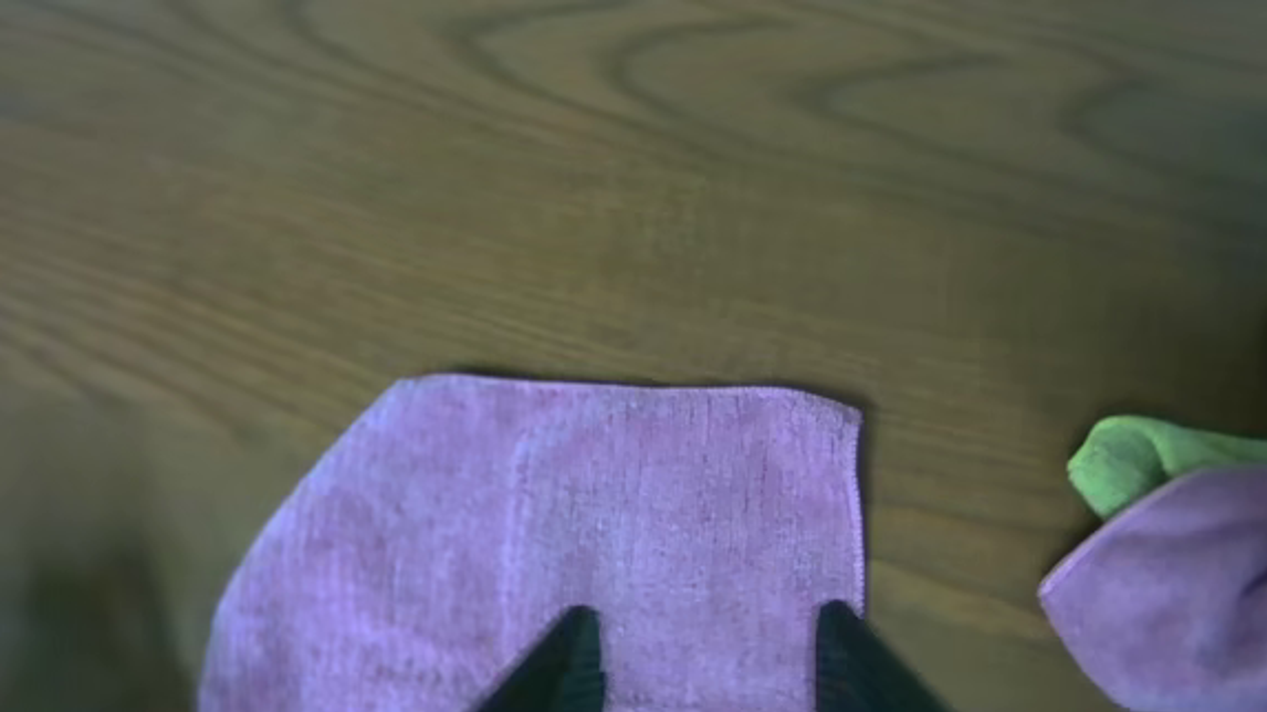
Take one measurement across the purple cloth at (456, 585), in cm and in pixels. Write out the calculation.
True size: about 29.6 cm
Edges: (231, 585), (861, 585)
Size in the image = 861 - 231 = 630 px
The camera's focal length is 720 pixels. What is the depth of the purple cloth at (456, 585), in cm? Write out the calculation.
Distance from the camera = focal length * true size / size in the image = 720 * 29.6 / 630 = 33.8 cm
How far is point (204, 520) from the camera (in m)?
0.352
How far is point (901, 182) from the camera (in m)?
0.360
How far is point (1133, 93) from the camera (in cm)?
36.0
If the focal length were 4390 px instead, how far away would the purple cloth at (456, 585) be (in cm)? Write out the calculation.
Distance from the camera = focal length * true size / size in the image = 4390 * 29.6 / 630 = 206.3 cm
